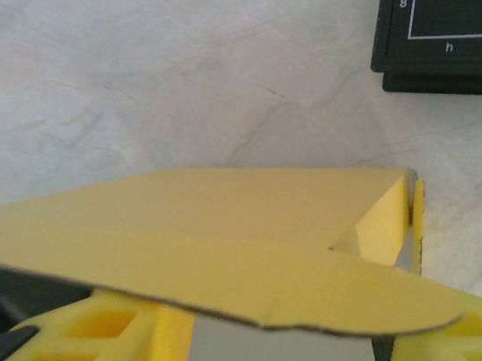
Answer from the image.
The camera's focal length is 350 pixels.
Aligning the claw with the checkered board at column 472, row 5 in the gripper's frame takes 3.9 inches to the right and 2.4 inches up.
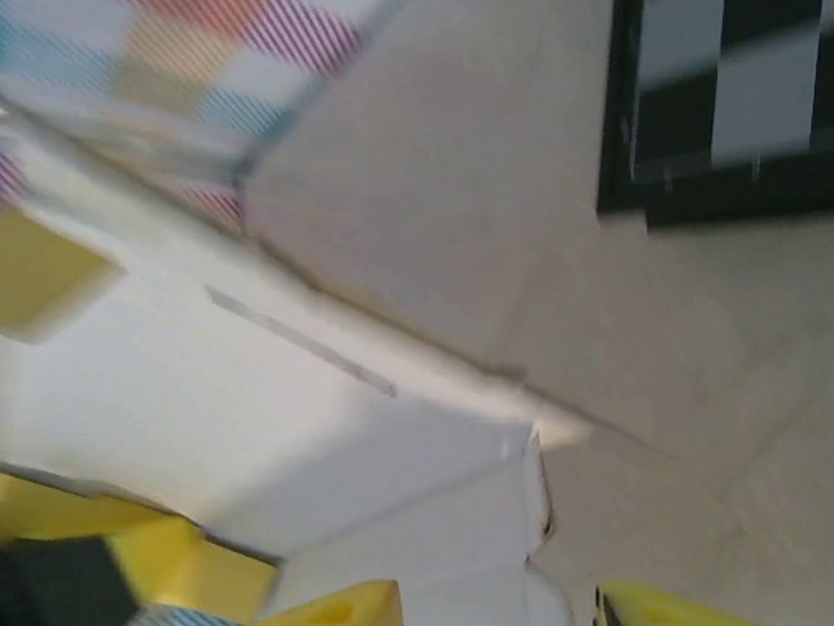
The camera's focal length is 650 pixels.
Aligning the claw with the checkered board at column 769, row 92 in the gripper's frame takes 4.1 inches to the right and 2.4 inches up.
